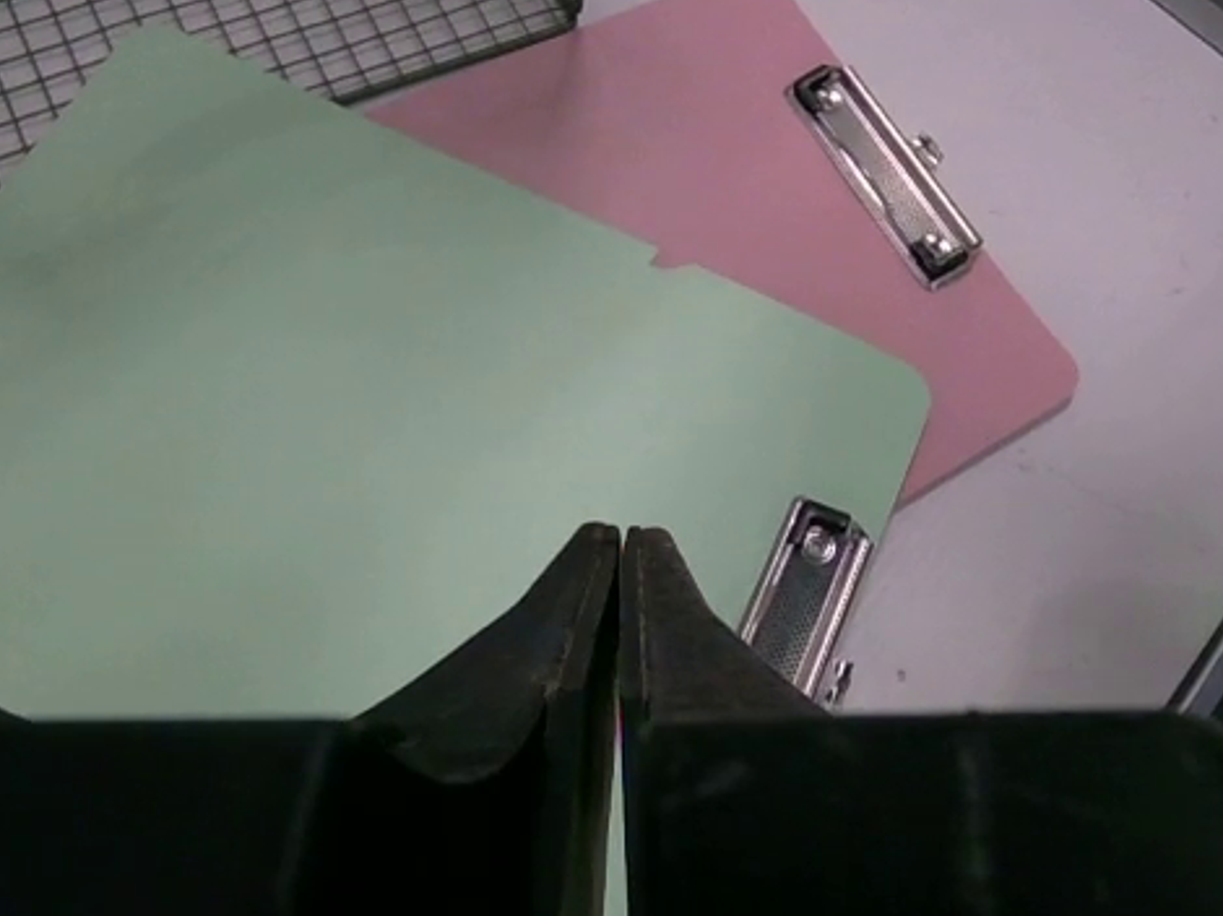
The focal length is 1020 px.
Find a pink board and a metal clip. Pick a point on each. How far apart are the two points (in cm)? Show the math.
Pink board: at (646, 121), depth ≈ 38.2 cm
Metal clip: at (891, 170), depth ≈ 38.5 cm
Offset in the image plane ≈ 9.4 cm
Depth offset = 38.5 − 38.2 = 0.3 cm
Straight-line distance = √(offset in the image plane² + depth offset²) = √(9.4² + 0.3²) = 9.4 cm
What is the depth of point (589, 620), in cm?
10.6
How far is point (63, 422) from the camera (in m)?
0.312
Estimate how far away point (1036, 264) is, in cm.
38.9
